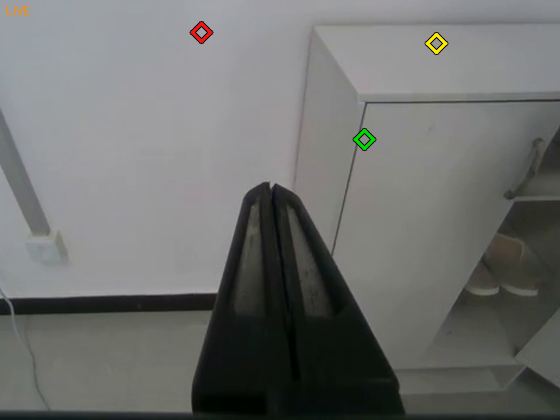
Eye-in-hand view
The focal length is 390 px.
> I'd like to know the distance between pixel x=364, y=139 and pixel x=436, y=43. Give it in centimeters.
~22.9 cm.
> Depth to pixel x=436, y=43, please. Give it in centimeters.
~55.6 cm.
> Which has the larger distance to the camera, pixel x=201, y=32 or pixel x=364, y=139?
Pixel x=201, y=32.
